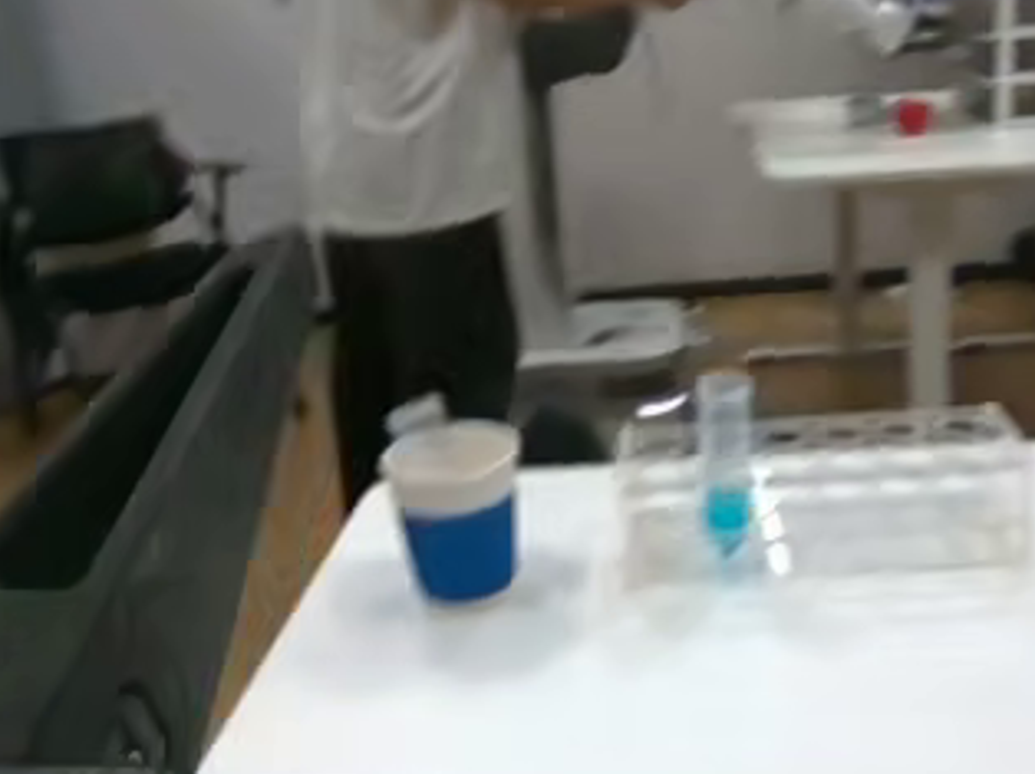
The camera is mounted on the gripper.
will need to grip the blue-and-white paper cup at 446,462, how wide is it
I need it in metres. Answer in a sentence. The physical width of the blue-and-white paper cup at 446,462 comes out to 0.062 metres.
